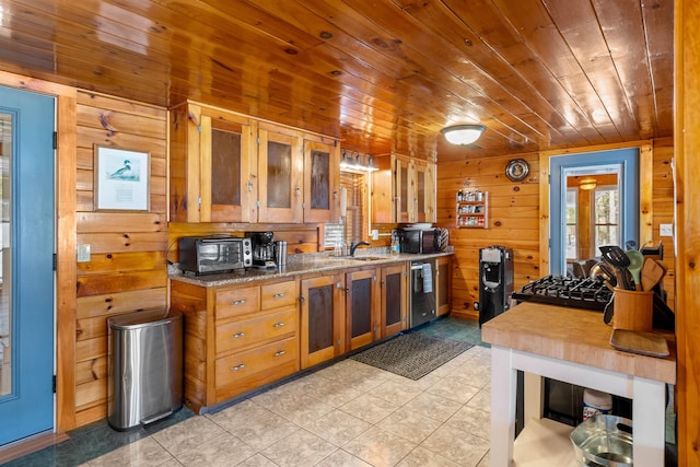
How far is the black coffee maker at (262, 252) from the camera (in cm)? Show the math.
Opposite edges: (260, 231), (260, 267)
True size: about 31.0 cm
Size in the image = 267 - 231 = 36 px
Focal length: about 390 px
Distance from the camera = focal length * true size / size in the image = 390 * 31.0 / 36 = 335.8 cm
